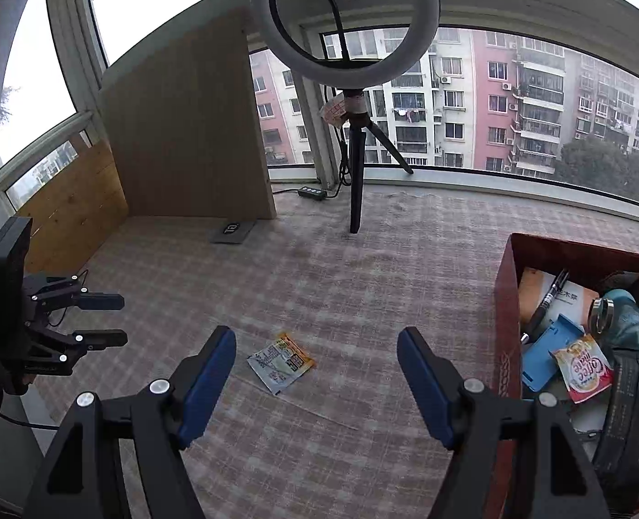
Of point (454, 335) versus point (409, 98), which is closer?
point (454, 335)

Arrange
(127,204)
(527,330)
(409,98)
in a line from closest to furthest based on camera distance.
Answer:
1. (527,330)
2. (409,98)
3. (127,204)

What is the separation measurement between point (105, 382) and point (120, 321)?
4.94 inches

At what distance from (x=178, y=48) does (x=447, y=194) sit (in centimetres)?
60.2

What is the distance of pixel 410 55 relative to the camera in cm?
24.8

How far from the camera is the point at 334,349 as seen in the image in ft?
1.01

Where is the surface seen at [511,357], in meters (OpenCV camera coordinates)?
(0.164, 0.084, 0.188)

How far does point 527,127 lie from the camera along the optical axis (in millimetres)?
370

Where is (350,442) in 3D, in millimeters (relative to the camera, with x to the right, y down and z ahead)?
(30, 176, 227)

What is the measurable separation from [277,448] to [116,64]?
900 mm

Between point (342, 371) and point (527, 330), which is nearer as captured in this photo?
point (527, 330)

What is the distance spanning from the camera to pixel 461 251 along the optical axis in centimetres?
37.1

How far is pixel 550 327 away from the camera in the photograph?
7.38 inches

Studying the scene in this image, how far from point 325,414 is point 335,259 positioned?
22.4cm

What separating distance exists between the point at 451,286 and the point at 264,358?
250 millimetres

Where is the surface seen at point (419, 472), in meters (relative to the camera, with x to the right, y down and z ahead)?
(0.092, 0.194, 0.189)

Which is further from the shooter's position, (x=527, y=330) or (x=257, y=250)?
(x=257, y=250)

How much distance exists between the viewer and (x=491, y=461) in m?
0.04

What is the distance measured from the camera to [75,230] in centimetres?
57.7

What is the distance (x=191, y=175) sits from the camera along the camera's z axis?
0.54 metres

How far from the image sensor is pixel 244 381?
0.30 m

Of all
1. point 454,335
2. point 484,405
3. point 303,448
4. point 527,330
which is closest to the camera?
point 484,405

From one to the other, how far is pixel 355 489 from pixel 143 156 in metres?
0.77
